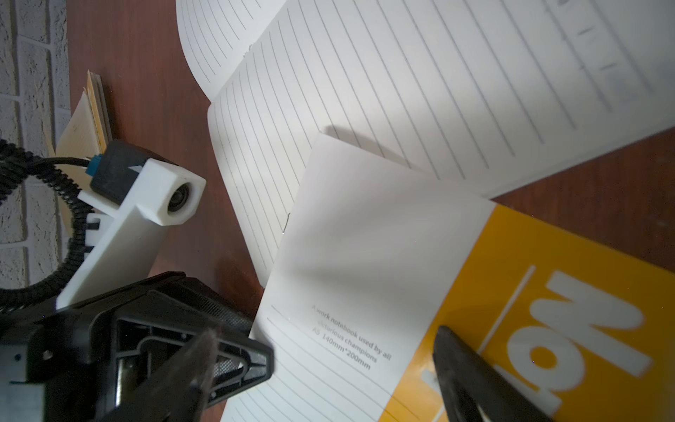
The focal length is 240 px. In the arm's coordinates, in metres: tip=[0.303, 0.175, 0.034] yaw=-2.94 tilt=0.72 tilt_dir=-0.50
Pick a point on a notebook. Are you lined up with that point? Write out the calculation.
Notebook: pixel (402, 257)
Where the gripper would land, going straight down: (356, 319)
Offset right in the picture ~ 0.022 m
Offset up in the picture ~ 0.031 m
Picture right, in the arm's axes = (cos(yaw), sin(yaw)) = (cos(-2.94), sin(-2.94)) = (-0.980, -0.200)
Picture up, in the arm's axes = (-sin(yaw), cos(yaw)) = (0.200, -0.980)
Move = offset right * picture right + offset up * picture up = 0.022 * (-0.980, -0.200) + 0.031 * (0.200, -0.980) = (-0.015, -0.035) m
Goal = tip + move = (0.303, 0.175) + (-0.015, -0.035) = (0.288, 0.140) m
Distance to move = sqrt((-0.015)**2 + (-0.035)**2) = 0.038 m
Lined up (within 0.02 m)? 0.038 >= 0.02, so no
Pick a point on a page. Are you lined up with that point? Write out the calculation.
Page: pixel (221, 27)
Where the gripper would land, going straight down: (356, 319)
Offset right in the picture ~ -0.100 m
Offset up in the picture ~ 0.163 m
Picture right, in the arm's axes = (cos(yaw), sin(yaw)) = (cos(-2.94), sin(-2.94)) = (-0.980, -0.200)
Picture up, in the arm's axes = (-sin(yaw), cos(yaw)) = (0.200, -0.980)
Move = offset right * picture right + offset up * picture up = -0.100 * (-0.980, -0.200) + 0.163 * (0.200, -0.980) = (0.131, -0.140) m
Goal = tip + move = (0.303, 0.175) + (0.131, -0.140) = (0.434, 0.035) m
Distance to move = sqrt(0.131**2 + (-0.140)**2) = 0.192 m
Lined up (within 0.02 m)? 0.192 >= 0.02, so no
